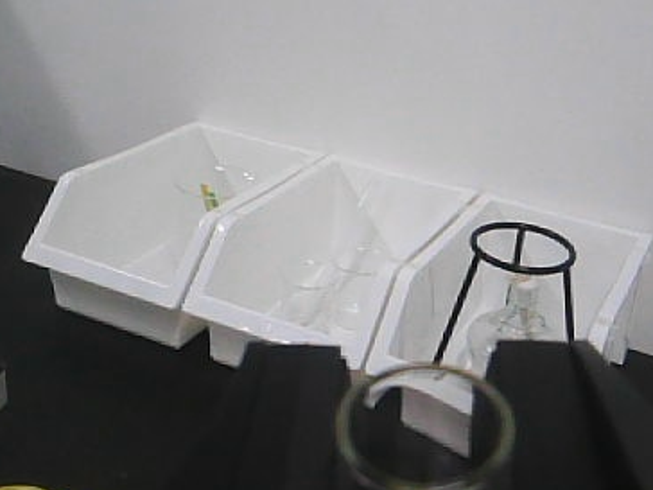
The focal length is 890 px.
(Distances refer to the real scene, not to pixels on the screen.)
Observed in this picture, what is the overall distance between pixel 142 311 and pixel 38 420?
4.73 inches

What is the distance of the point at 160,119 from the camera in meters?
0.963

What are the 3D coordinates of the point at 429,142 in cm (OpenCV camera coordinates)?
(9.6, -9.5, 81.9)

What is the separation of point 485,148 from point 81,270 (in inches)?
14.19

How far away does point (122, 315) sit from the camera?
2.535 feet

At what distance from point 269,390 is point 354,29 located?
739 mm

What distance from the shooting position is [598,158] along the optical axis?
746 mm

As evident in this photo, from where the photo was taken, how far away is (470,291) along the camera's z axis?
0.678m

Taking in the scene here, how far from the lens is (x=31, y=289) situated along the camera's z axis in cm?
84.3

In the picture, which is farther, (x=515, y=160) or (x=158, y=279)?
(x=158, y=279)

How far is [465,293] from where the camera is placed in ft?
2.217

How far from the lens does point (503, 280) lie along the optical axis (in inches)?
26.74

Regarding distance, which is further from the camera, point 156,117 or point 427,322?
point 156,117

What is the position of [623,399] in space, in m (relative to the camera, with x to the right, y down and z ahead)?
(0.034, 0.018, 0.100)

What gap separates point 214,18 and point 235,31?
0.026 m

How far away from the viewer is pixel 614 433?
0.092 m

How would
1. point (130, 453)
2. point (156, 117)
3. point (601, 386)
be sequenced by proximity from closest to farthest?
point (601, 386) < point (130, 453) < point (156, 117)

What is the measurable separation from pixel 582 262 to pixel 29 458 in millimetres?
453

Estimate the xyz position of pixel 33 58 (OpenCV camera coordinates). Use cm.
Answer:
(-32.5, -21.0, 101.7)

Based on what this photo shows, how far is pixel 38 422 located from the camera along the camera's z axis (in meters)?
0.673

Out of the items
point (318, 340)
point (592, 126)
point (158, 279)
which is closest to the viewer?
point (318, 340)

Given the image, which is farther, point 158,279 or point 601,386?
point 158,279

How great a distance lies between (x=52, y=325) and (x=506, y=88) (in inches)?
17.25
